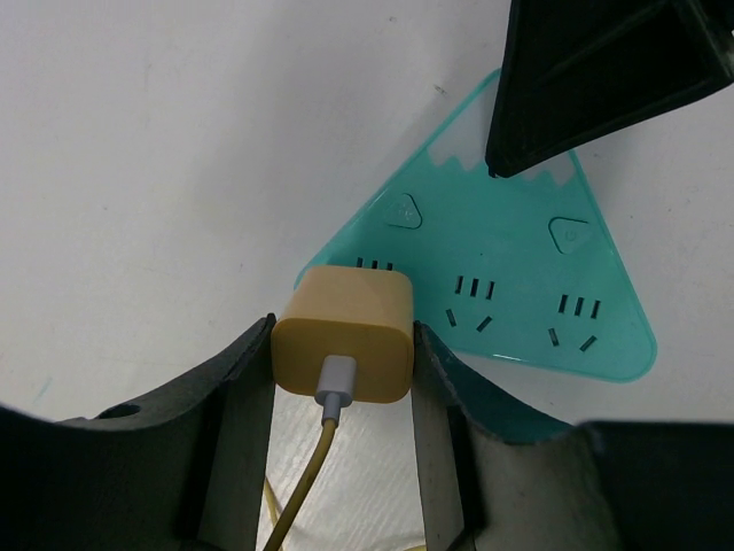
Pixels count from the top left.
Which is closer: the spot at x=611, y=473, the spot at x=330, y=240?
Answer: spot at x=611, y=473
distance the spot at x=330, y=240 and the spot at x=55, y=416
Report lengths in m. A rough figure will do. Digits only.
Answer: 0.17
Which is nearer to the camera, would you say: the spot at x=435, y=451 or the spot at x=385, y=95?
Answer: spot at x=435, y=451
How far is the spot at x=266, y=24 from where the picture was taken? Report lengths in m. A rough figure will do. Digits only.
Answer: 0.23
